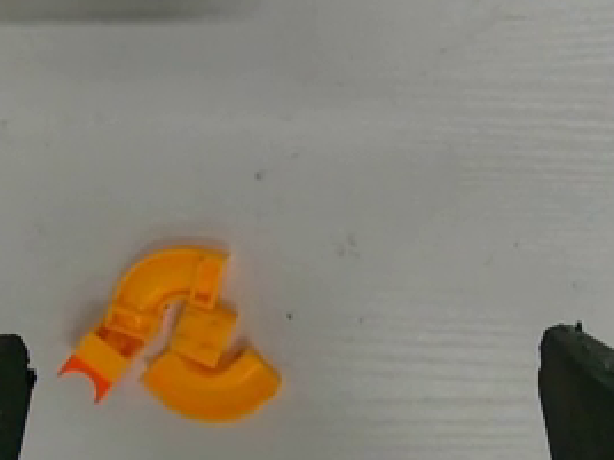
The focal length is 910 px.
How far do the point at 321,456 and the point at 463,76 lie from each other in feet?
0.419

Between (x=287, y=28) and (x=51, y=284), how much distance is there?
4.39 inches

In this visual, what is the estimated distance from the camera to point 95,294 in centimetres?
29.0

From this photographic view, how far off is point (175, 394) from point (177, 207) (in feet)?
0.194

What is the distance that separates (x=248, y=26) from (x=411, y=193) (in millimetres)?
68

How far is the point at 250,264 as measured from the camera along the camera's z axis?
280 mm

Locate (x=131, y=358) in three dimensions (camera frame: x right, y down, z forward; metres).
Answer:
(-0.054, 0.040, 0.282)

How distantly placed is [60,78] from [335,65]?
8.4 centimetres

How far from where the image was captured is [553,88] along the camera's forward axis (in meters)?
0.256

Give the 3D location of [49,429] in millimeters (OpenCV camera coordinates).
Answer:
(-86, 67, 303)

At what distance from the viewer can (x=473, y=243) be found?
0.882 ft

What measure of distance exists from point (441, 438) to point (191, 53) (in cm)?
14.1

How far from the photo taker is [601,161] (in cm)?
25.8

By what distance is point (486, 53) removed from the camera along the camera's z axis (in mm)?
256

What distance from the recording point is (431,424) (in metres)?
0.284

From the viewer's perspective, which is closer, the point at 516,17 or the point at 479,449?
the point at 516,17

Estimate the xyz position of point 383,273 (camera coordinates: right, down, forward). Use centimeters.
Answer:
(2.3, 1.3, 27.5)

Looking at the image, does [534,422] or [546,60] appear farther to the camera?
[534,422]

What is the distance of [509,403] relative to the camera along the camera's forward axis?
27.9cm

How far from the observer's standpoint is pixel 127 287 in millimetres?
283

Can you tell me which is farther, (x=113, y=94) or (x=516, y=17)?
(x=113, y=94)
